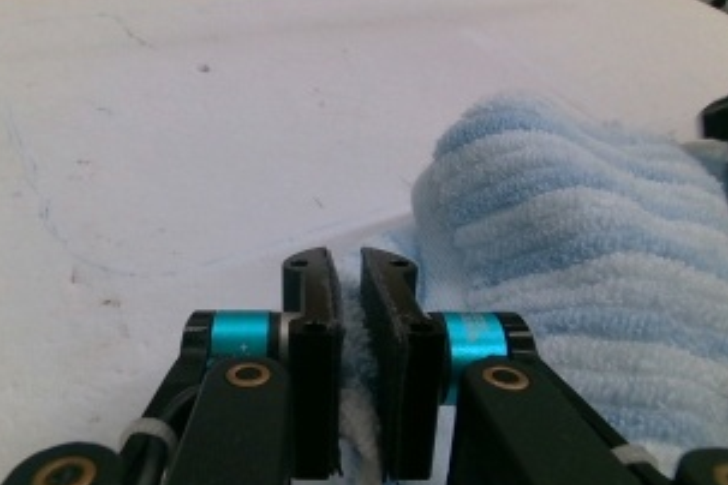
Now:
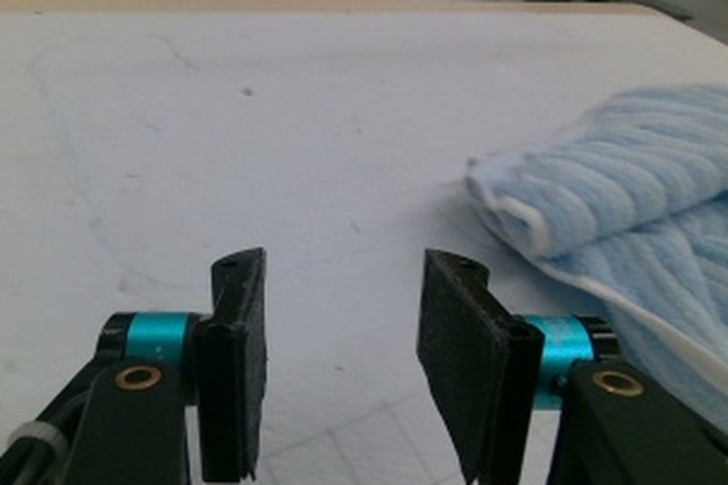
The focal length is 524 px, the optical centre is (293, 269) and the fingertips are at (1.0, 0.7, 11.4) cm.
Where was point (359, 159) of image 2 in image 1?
[321, 133]
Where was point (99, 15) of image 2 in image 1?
out of view
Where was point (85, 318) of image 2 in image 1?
[35, 313]
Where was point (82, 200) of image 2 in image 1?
[30, 190]
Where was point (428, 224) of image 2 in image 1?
[394, 196]
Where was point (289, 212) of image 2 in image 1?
[250, 191]
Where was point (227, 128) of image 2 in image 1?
[183, 107]
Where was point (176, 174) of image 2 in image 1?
[130, 157]
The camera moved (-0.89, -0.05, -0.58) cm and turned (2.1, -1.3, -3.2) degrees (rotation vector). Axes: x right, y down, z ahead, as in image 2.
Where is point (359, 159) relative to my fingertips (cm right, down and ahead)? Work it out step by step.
Same point in image 1: (321, 133)
Lens distortion: small
With the camera's turn undone = (321, 133) rotated by (-2.1, 1.3, 3.2) degrees = (340, 155)
Shift in x = 340 - 359 = -19 px
Pixels from centre = 340 - 293 = 47 px
Depth = (focal length · move right - pixels from centre · move ahead) / shift = (524 · (-0.89) - 47 · (-0.58)) / (-19) = (-466.36 - (-27.26)) / (-19) = -439.1 / (-19) = 23.1 cm
Right of the camera = (x - centre x) · depth / focal length = (359 - 293) · 23.1 / 524 = 2.9 cm
Down from the camera = (y - centre y) · depth / focal length = (159 - 269) · 23.1 / 524 = -4.8 cm
From the fingertips = (right, down, depth) - fingertips = (2.9, -4.8, 23.1) - (1.0, 0.7, 11.4) = (1.9, -5.5, 11.7) cm
Between the fingers? no
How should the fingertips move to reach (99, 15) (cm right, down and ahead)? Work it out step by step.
Same point in image 1: out of view, so can't triangulate
Estimated depth ≈ 28.6 cm
Right of the camera ≈ -10.7 cm
Down from the camera ≈ -14.0 cm
From the fingertips = (right, down, depth) - fingertips = (-10.7, -14.0, 28.6) - (1.0, 0.7, 11.4) = (-11.7, -14.7, 17.2) cm
Between the fingers? no
